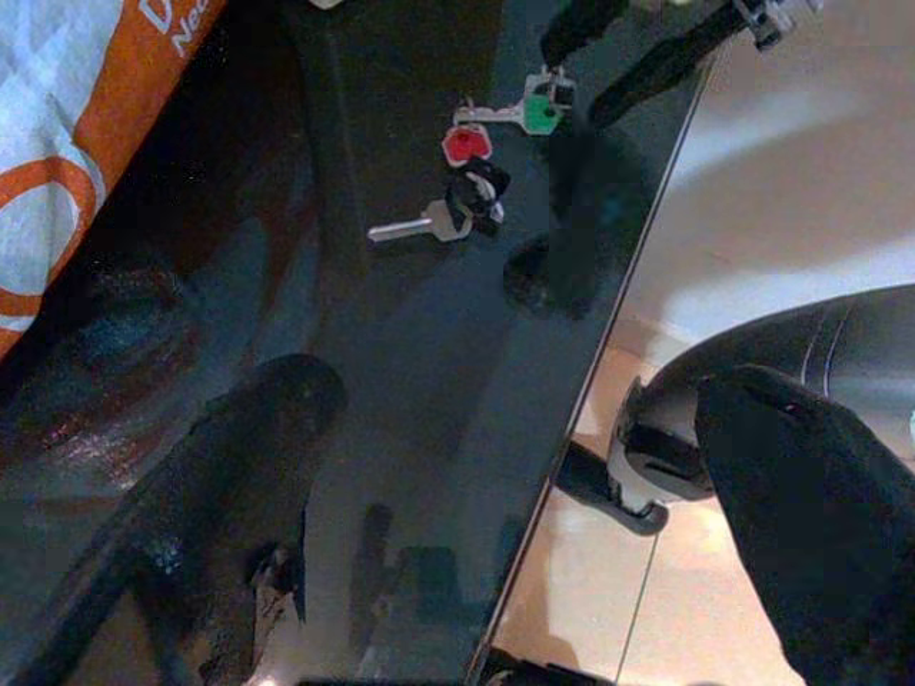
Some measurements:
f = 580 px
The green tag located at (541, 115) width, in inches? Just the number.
0.8
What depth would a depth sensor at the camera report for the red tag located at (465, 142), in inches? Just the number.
10.6
